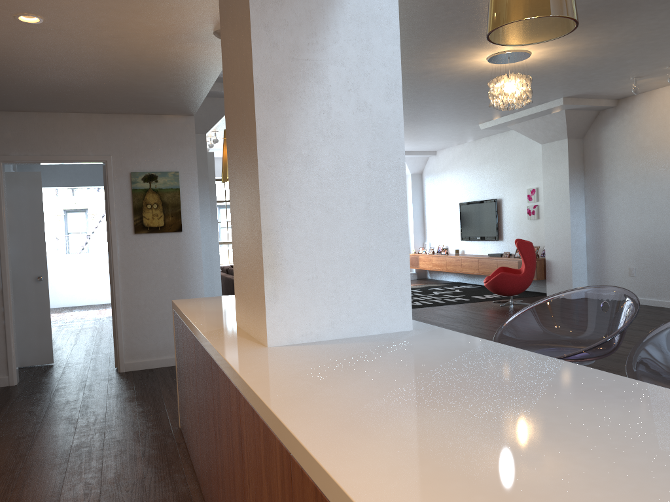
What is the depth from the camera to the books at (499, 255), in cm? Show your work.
Edges: (487, 254), (511, 254)
Physical size across the view ≈ 45.3 cm
Apparent size = 511 − 487 = 24 px
Focal length ≈ 580 px
Depth = focal length × physical size / apparent size = 580 × 45.3 / 24 = 1094.8 cm
